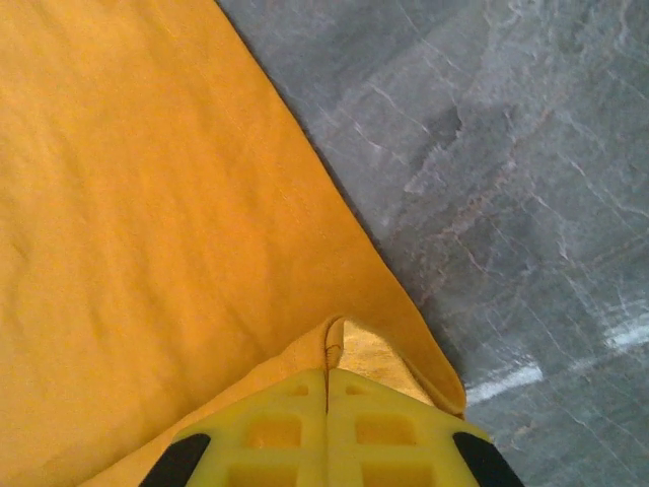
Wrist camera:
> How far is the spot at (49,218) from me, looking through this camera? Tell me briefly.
Maybe 20.9 cm.
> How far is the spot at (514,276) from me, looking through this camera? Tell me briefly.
Maybe 14.2 cm.
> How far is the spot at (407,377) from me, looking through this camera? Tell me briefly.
Maybe 13.8 cm.
